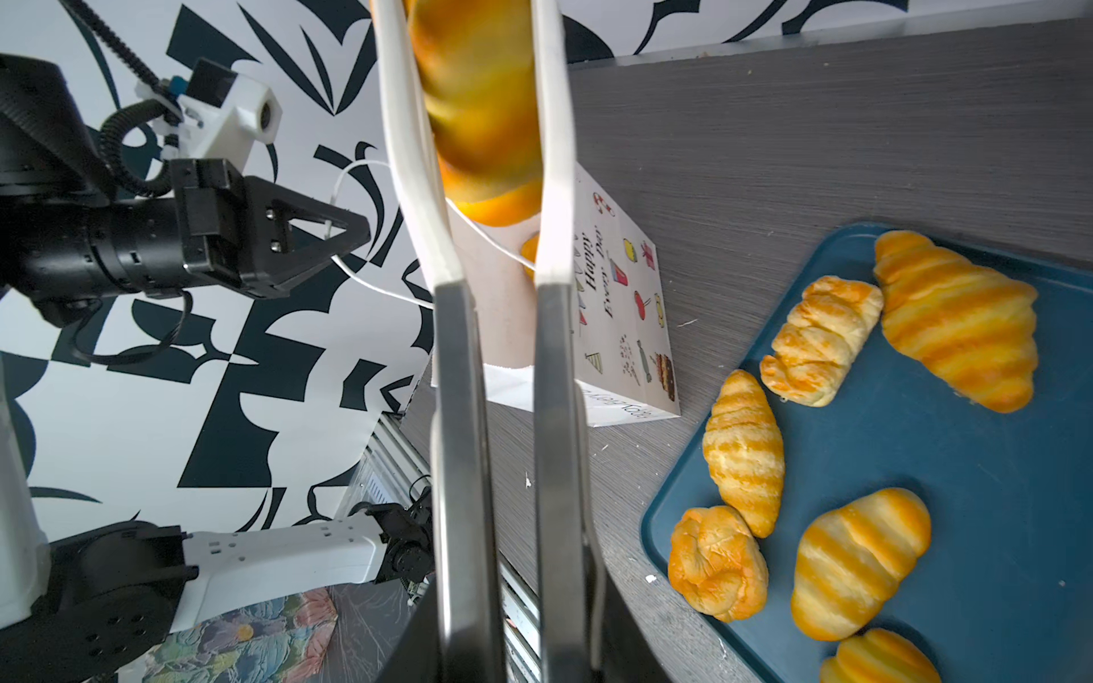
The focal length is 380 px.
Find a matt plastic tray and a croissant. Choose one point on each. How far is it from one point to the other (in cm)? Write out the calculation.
Matt plastic tray: at (931, 456), depth ≈ 30.4 cm
Croissant: at (829, 325), depth ≈ 33.1 cm
Difference in the image plane ≈ 11.5 cm
Depth difference = 33.1 - 30.4 = 2.7 cm
Total distance = √(difference in the image plane² + depth difference²) = √(11.5² + 2.7²) = 11.8 cm
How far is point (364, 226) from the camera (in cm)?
29.6
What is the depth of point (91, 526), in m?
0.55
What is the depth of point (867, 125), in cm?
39.0
